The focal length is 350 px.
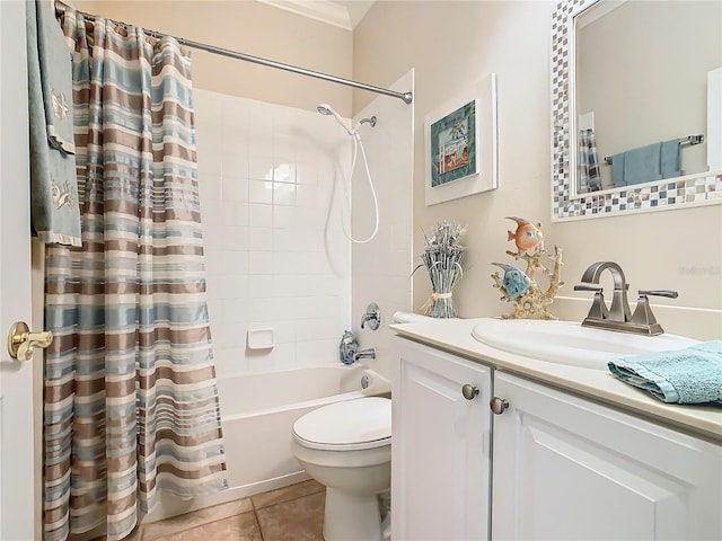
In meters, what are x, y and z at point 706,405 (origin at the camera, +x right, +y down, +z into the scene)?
(0.43, 0.17, 0.44)

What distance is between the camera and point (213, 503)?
1.57 metres

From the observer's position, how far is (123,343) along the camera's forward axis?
4.11ft

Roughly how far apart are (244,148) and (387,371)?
1.52 meters

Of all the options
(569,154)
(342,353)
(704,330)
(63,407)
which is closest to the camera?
(704,330)

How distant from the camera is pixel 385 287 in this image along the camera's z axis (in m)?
1.98

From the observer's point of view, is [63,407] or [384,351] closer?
[63,407]

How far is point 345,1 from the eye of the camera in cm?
220

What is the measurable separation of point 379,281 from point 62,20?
170cm

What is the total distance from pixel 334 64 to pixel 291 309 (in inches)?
64.5

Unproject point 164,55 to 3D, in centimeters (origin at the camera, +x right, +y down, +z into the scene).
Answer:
(-78, -85, 139)

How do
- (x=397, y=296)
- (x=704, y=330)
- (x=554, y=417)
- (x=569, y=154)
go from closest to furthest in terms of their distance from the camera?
1. (x=554, y=417)
2. (x=704, y=330)
3. (x=569, y=154)
4. (x=397, y=296)

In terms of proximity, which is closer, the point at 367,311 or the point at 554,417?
the point at 554,417

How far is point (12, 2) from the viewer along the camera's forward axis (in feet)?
2.16

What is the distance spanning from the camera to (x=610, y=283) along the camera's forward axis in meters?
0.91

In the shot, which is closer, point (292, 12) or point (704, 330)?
point (704, 330)

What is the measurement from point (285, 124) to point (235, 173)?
45 cm

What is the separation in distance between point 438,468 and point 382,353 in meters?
1.12

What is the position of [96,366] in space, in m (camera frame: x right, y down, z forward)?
(-0.98, 0.36, 1.30)

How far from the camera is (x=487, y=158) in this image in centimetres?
128

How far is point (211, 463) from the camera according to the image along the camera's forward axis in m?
1.41

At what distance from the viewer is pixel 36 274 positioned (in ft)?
3.60

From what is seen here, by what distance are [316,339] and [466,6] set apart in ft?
6.16
